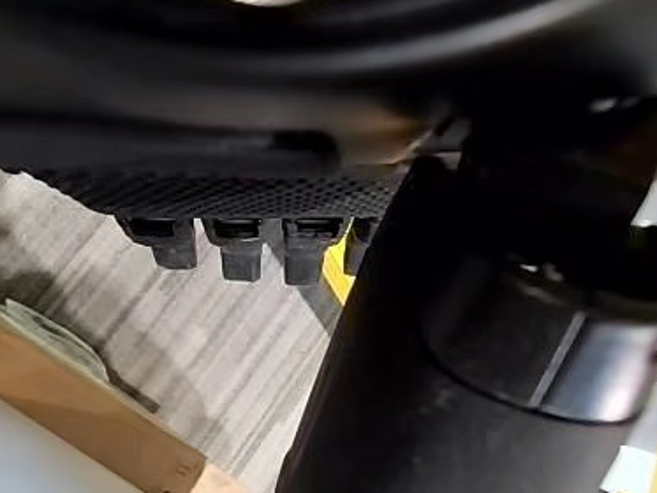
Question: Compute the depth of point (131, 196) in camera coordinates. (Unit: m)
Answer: 0.090 m

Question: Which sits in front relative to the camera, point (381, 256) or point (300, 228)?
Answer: Point (381, 256)

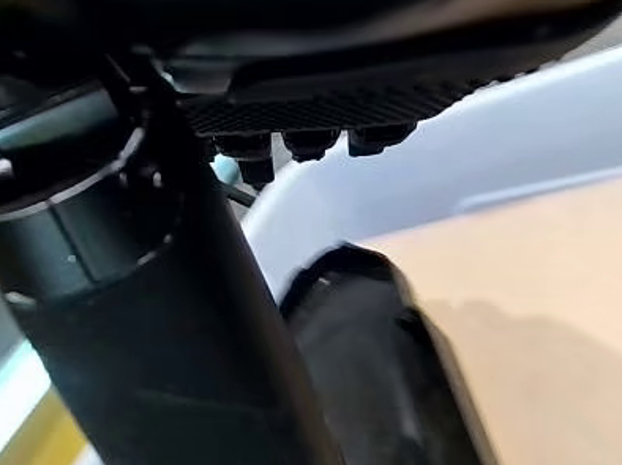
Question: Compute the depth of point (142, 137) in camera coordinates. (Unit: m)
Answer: 0.060 m

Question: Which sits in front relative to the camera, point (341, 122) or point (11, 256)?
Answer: Point (11, 256)

